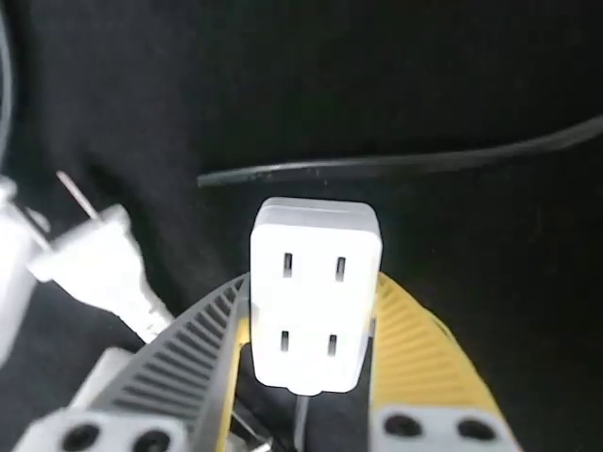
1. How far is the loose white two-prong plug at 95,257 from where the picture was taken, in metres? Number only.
0.104
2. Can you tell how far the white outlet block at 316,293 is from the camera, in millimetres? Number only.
90
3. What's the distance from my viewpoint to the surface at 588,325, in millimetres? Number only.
126
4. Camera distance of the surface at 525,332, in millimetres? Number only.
127
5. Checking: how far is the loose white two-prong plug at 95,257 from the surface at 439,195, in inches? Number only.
3.3
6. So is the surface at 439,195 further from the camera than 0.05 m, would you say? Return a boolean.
true
